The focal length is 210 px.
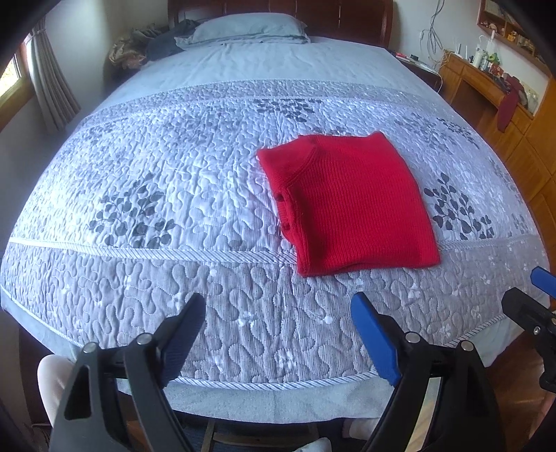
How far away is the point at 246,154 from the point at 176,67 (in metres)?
0.873

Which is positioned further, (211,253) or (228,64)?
(228,64)

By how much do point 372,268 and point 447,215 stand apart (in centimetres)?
20.6

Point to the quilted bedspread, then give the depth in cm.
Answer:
(173, 216), 30.0 cm

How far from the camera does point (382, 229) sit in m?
0.250

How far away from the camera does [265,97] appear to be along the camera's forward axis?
0.516 metres

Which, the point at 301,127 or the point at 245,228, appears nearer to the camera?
the point at 245,228

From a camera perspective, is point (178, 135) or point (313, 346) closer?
point (313, 346)

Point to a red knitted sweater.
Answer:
[351,205]

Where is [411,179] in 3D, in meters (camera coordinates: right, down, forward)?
(0.199, -0.085, 0.265)

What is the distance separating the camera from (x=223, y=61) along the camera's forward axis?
2.339ft

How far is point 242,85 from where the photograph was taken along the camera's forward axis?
56.2 centimetres

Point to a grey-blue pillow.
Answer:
(248, 29)

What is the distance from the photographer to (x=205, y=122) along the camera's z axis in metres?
0.454

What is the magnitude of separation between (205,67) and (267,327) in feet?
3.297

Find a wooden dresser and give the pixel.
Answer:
[493,93]

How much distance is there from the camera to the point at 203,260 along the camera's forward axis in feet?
0.855

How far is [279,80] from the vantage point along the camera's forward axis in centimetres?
58.0

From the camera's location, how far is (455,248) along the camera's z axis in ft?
0.867

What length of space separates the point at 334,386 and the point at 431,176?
1.355 feet

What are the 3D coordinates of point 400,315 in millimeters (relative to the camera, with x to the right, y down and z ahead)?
(156, 99, 226)
